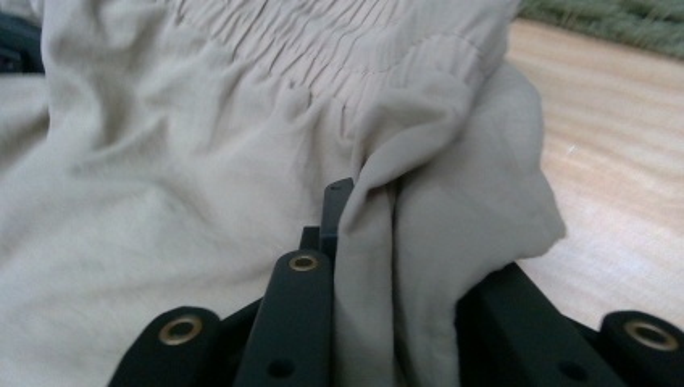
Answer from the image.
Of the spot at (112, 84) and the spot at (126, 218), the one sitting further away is the spot at (112, 84).
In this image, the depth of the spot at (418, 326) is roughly 0.07m.
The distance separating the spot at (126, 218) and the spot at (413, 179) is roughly 0.10m.
